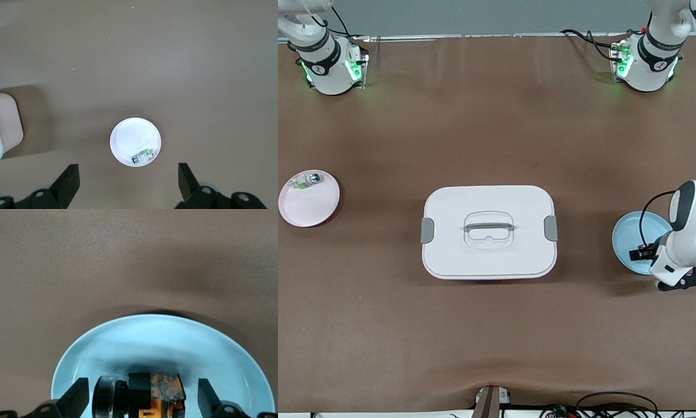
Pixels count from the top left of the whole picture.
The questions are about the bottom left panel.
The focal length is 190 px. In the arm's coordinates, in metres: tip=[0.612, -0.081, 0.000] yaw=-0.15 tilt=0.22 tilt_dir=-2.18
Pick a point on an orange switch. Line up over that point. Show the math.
Orange switch: pixel (155, 398)
Where the gripper would land: (143, 388)
Error right in the image ≈ 0.014 m
Error up in the image ≈ 0.017 m (as if seen from straight overhead; perspective puts the point's pixel below the landing spot)
Image right, in the arm's axes = (cos(yaw), sin(yaw)) = (cos(-0.15), sin(-0.15)) = (0.989, -0.149)
Image up, in the arm's axes = (-sin(yaw), cos(yaw)) = (0.149, 0.989)
Move = error right × image right + error up × image up = 0.014 × (0.989, -0.149) + 0.017 × (0.149, 0.989) = (0.016, 0.015) m
Target = tip + move = (0.612, -0.081) + (0.016, 0.015) = (0.628, -0.066) m
Length of the move = √(0.016² + 0.015²) = 0.022 m
Already lined up (within 0.02 m)? 0.022 ≥ 0.02, so no
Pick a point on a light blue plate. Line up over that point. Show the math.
Light blue plate: pixel (158, 335)
Where the gripper would land: (143, 388)
Error right in the image ≈ 0.014 m
Error up in the image ≈ 0.053 m
Image right, in the arm's axes = (cos(yaw), sin(yaw)) = (cos(-0.15), sin(-0.15)) = (0.989, -0.149)
Image up, in the arm's axes = (-sin(yaw), cos(yaw)) = (0.149, 0.989)
Move = error right × image right + error up × image up = 0.014 × (0.989, -0.149) + 0.053 × (0.149, 0.989) = (0.022, 0.050) m
Target = tip + move = (0.612, -0.081) + (0.022, 0.050) = (0.634, -0.031) m
Length of the move = √(0.022² + 0.050²) = 0.055 m
Already lined up (within 0.02 m)? 0.055 ≥ 0.02, so no
